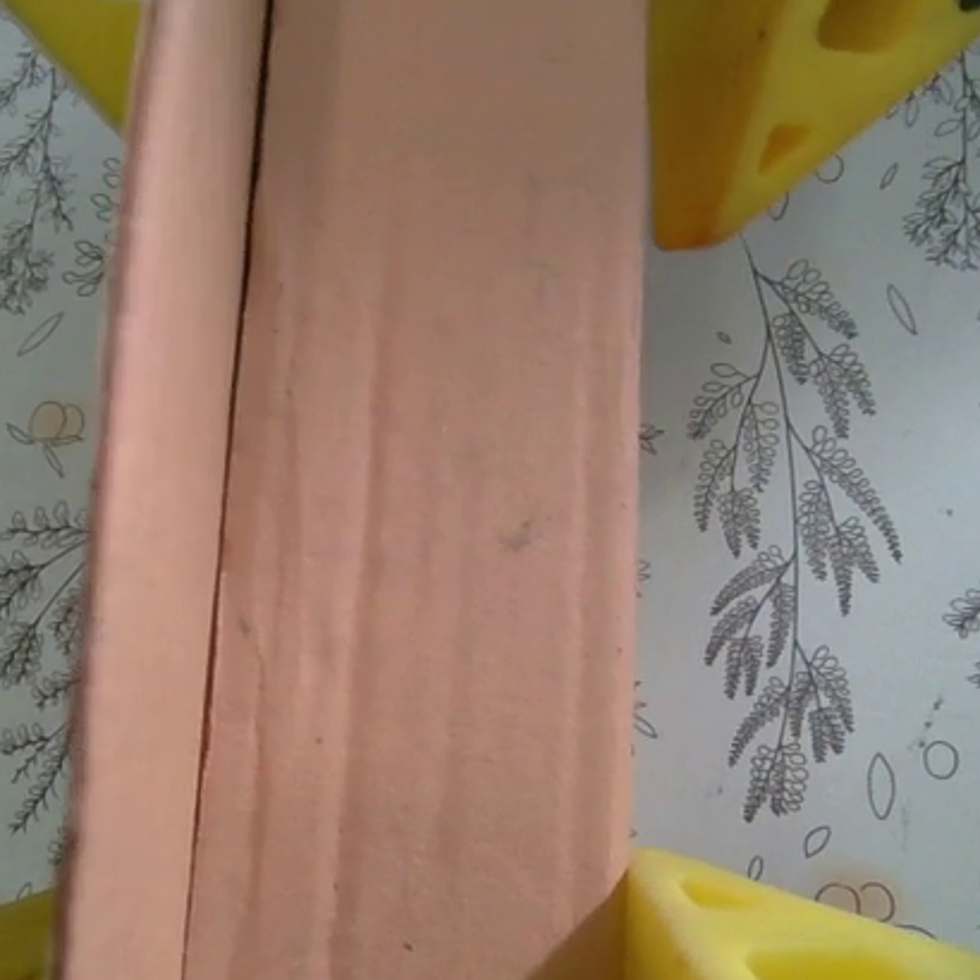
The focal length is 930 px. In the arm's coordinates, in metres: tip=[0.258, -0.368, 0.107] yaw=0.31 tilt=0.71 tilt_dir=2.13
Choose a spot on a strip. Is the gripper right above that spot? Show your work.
Strip: pixel (393, 584)
Where the gripper would land: (394, 901)
Error right in the image: about 0.005 m
Error up in the image: about 0.029 m
Image right, in the arm's axes = (cos(yaw), sin(yaw)) = (cos(0.31), sin(0.31)) = (0.952, 0.305)
Image up, in the arm's axes = (-sin(yaw), cos(yaw)) = (-0.305, 0.952)
Move = error right * image right + error up * image up = 0.005 * (0.952, 0.305) + 0.029 * (-0.305, 0.952) = (-0.004, 0.029) m
Goal = tip + move = (0.258, -0.368) + (-0.004, 0.029) = (0.254, -0.339) m
Distance to move = sqrt((-0.004)^2 + 0.029^2) = 0.029 m
Lined up (within 0.02 m)? 0.029 >= 0.02, so no
